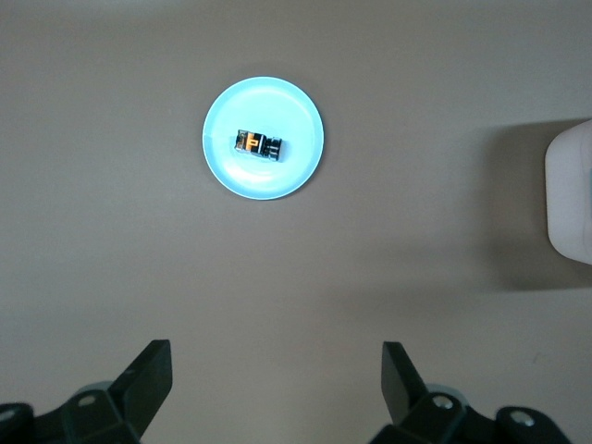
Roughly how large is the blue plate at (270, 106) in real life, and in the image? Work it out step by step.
True span ≈ 18.5 cm
Edge pixels: (263, 77), (263, 199)
Span in the image = 199 - 77 = 122 px
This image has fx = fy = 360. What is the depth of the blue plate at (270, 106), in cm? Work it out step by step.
Distance = focal length * true span / span in the image = 360 * 18.5 / 122 = 54.6 cm
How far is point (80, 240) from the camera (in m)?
0.583
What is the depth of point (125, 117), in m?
0.570
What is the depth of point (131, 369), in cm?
12.4
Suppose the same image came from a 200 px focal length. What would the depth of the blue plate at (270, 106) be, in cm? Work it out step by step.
Distance = focal length * true span / span in the image = 200 * 18.5 / 122 = 30.3 cm
